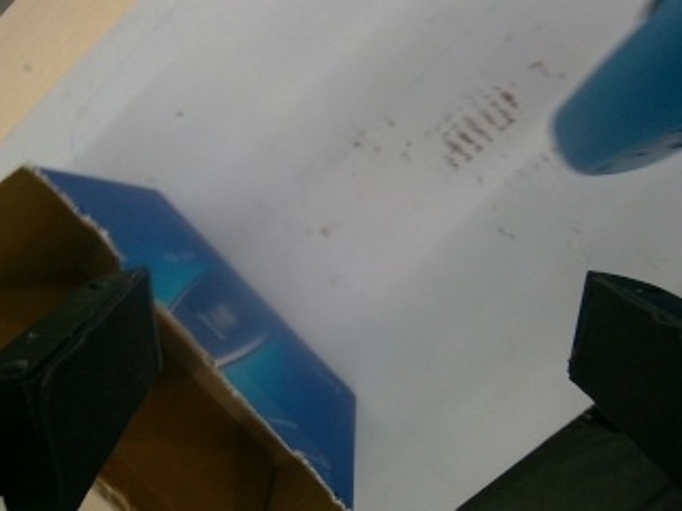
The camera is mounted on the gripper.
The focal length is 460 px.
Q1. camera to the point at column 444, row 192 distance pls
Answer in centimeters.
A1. About 38.3 cm.

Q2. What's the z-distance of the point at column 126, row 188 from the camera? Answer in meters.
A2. About 0.322 m.

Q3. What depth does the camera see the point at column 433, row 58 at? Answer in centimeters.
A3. About 37.3 cm.

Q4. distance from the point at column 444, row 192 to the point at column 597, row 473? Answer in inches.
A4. About 14.9 in.

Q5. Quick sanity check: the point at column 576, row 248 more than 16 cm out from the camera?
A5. Yep.

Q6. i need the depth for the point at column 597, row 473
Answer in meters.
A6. About 0.520 m.

